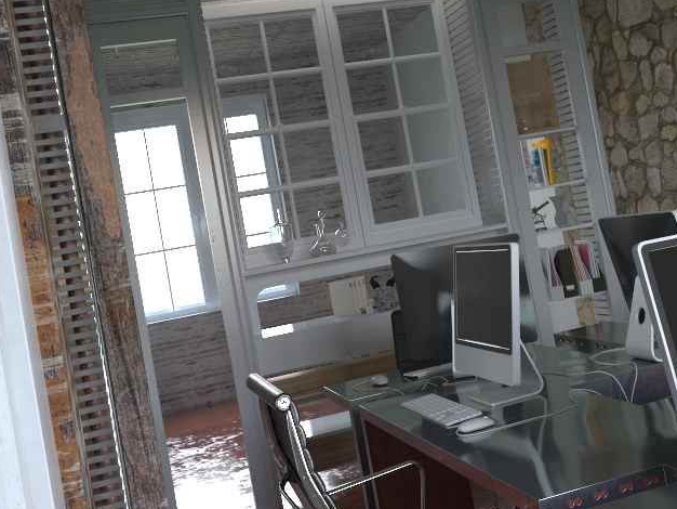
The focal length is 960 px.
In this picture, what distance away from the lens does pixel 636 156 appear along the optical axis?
16.9 feet

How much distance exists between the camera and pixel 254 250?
530 centimetres

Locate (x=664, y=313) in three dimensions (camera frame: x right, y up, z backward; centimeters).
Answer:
(64, -12, -186)

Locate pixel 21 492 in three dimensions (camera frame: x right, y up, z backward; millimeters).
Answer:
(-169, -126, -537)

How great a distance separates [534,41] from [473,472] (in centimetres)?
426

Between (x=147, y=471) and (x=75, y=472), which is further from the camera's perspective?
(x=147, y=471)

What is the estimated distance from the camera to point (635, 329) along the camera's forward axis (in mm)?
3193

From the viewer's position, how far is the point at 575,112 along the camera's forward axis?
17.8ft

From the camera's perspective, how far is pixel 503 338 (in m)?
2.84

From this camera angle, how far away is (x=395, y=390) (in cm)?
351

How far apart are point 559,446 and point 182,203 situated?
6.79 meters

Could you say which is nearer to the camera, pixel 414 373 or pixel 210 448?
pixel 414 373

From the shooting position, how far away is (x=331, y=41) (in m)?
5.42

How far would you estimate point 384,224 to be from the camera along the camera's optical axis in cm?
549

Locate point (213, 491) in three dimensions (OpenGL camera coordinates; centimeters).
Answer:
(-70, -133, -559)

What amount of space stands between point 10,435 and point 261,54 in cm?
497

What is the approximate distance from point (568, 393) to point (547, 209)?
3.60m

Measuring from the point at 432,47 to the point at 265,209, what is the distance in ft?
4.56

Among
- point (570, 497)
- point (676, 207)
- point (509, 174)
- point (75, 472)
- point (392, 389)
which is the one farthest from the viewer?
point (509, 174)

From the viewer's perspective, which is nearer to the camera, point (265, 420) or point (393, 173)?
point (265, 420)

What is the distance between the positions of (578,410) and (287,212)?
2961 millimetres

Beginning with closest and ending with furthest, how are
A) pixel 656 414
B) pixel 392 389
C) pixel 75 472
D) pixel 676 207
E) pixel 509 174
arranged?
pixel 75 472, pixel 656 414, pixel 392 389, pixel 676 207, pixel 509 174

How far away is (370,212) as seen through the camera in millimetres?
5465
